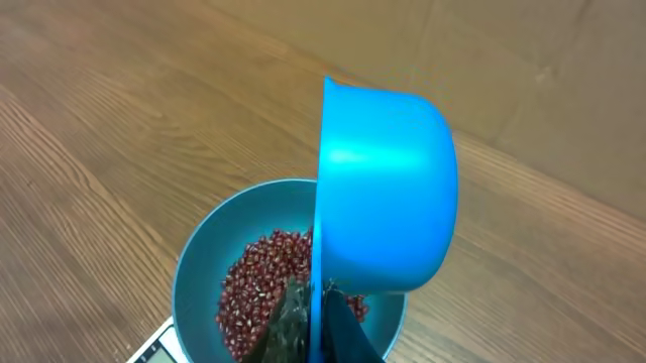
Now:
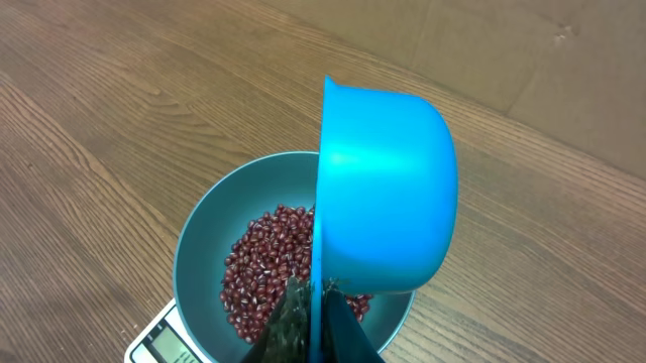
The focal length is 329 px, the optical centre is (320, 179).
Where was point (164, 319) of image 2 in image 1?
[158, 339]
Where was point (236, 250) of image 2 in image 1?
[232, 273]
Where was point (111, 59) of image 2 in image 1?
[115, 82]
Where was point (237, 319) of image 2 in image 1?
[232, 341]
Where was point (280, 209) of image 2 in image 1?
[275, 233]
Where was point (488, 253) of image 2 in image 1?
[475, 279]
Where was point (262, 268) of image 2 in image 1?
[258, 291]
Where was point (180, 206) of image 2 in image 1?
[177, 227]
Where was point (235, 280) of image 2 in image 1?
[231, 303]
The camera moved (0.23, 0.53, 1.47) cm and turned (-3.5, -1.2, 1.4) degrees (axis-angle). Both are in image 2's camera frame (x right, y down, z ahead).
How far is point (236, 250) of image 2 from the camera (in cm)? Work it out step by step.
Same point in image 1: (232, 273)
Lens distortion: small
With the camera's turn undone = (232, 273) rotated by (3.5, 1.2, -1.4) degrees = (243, 253)
Disparity in x = 243 − 236 = 7 px, too small to triangulate
Depth by eye ≈ 28.2 cm
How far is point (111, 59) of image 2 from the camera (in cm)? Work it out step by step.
Same point in image 1: (115, 82)
Lens distortion: small
With the camera's turn undone = (115, 82) rotated by (3.5, 1.2, -1.4) degrees = (118, 66)
Disparity in x = 118 − 111 = 7 px, too small to triangulate
Depth by eye ≈ 49.8 cm
